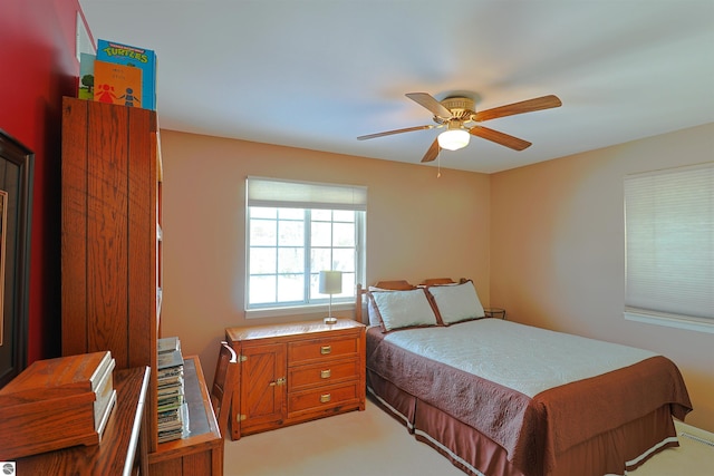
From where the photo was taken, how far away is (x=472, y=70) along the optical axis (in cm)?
193

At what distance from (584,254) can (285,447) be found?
327 centimetres

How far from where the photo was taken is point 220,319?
10.2 ft

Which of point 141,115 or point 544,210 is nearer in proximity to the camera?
point 141,115

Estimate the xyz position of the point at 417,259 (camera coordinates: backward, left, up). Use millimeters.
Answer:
(-4141, -708, -247)

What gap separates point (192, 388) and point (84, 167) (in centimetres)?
131

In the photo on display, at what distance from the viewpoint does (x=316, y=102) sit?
236 cm

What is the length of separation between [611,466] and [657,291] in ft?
5.29

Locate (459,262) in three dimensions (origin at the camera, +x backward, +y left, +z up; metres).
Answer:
(-4.45, -1.28, -0.31)

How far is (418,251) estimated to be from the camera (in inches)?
163

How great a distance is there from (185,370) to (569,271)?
12.0ft

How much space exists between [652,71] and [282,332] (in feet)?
9.74

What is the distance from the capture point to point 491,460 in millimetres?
2133

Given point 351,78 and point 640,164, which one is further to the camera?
point 640,164

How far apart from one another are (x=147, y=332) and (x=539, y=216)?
4022 millimetres

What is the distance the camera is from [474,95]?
7.27 ft

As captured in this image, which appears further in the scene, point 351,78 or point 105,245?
point 351,78

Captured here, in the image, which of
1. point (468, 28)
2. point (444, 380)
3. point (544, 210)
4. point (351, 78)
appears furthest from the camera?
point (544, 210)

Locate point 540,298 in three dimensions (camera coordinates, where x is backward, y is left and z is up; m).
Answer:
(-4.02, -2.07, -0.68)

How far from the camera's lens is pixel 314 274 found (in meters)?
3.59

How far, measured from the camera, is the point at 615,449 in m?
2.20

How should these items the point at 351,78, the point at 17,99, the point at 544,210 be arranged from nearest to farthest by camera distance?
the point at 17,99 < the point at 351,78 < the point at 544,210

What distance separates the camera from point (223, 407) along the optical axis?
170 cm
